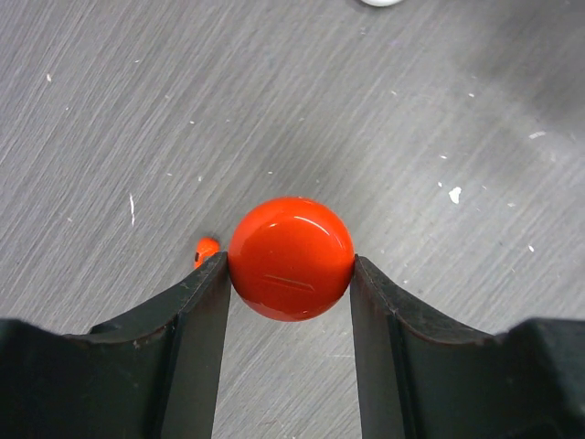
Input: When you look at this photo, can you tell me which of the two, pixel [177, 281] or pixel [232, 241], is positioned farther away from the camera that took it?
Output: pixel [177, 281]
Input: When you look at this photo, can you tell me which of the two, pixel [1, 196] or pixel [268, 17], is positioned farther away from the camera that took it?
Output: pixel [1, 196]
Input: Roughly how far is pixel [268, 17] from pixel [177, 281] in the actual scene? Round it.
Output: 8 in
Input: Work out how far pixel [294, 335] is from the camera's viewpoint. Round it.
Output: 11 in
